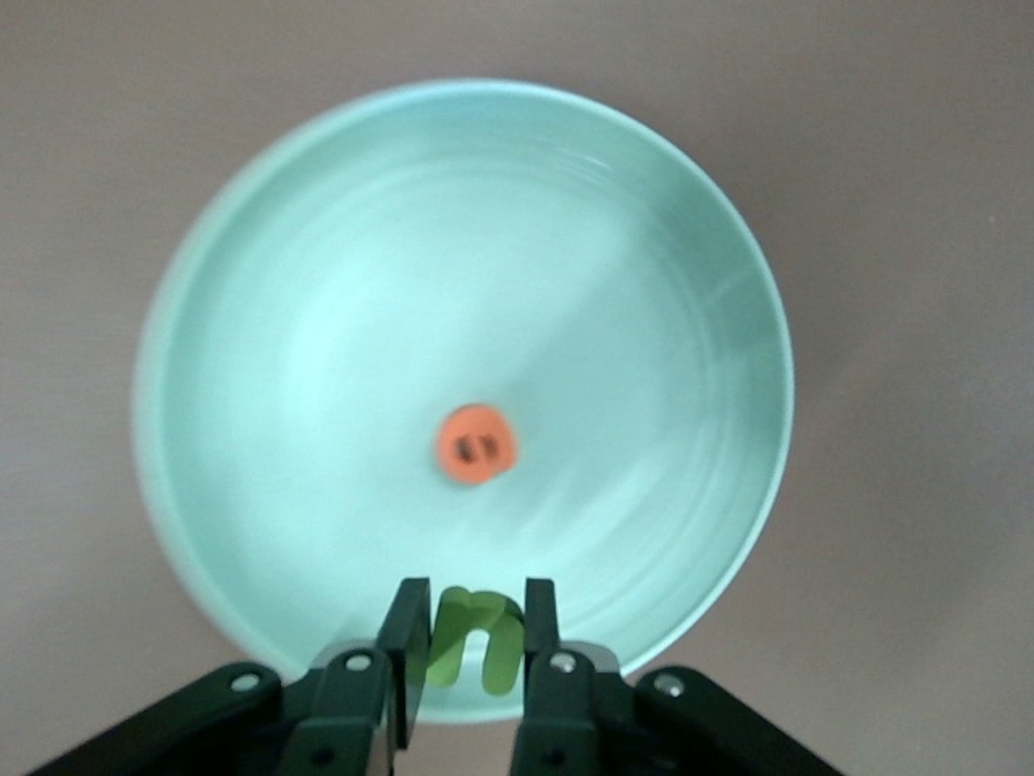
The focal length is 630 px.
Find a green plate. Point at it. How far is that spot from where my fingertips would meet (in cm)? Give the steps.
Where the fingertips would meet: pixel (479, 618), depth ≈ 16.4 cm
Green plate: pixel (259, 372), depth ≈ 19.0 cm
Ahead = object depth − fingertip depth = 19.0 − 16.4 = 2.6 cm
Right of the fingertips ≈ -6.9 cm
Down from the fingertips ≈ -6.5 cm
Total distance = √(ahead² + right² + down²) = √(2.6² + (-6.9)² + (-6.5)²) = 9.8 cm
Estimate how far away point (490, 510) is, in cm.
21.9
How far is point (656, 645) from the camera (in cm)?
21.9
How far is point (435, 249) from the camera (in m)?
0.196
